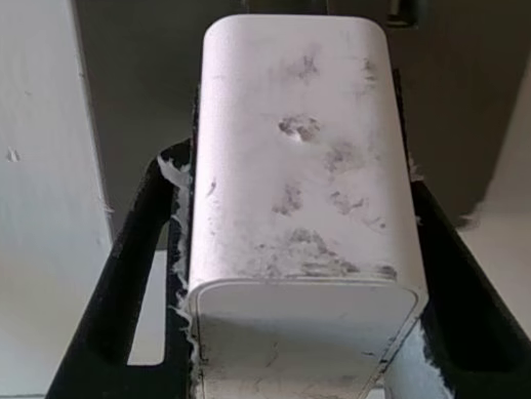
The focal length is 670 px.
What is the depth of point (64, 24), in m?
0.129
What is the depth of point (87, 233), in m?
0.163
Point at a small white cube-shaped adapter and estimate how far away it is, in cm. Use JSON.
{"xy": [305, 301], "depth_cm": 8.6}
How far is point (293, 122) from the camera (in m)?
0.096
